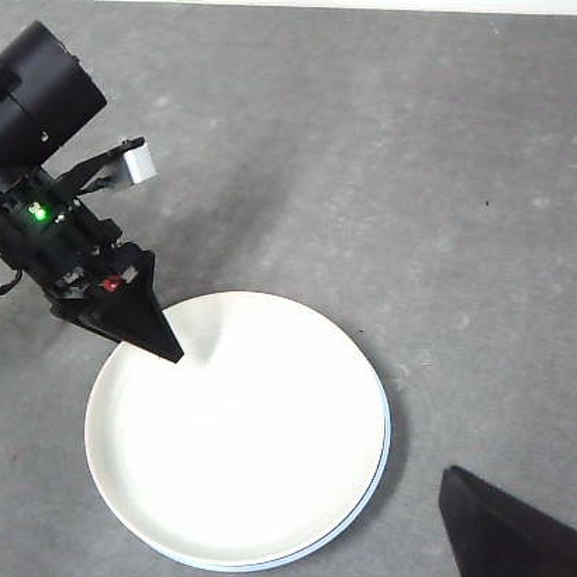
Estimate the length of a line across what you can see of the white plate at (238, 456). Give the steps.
Physical size ≈ 19.8 cm
Edges: (121, 521), (354, 345)
Size in the image = √((354 - 121)² + (521 - 345)²) = 292 px
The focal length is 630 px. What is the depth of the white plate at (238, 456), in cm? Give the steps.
Distance from the camera = focal length · physical size / size in the image = 630 · 19.8 / 292 = 42.7 cm
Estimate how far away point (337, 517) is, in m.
0.39
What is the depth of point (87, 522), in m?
0.44
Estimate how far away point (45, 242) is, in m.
0.37
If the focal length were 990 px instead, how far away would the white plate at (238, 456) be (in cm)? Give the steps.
Distance from the camera = focal length · physical size / size in the image = 990 · 19.8 / 292 = 67.1 cm
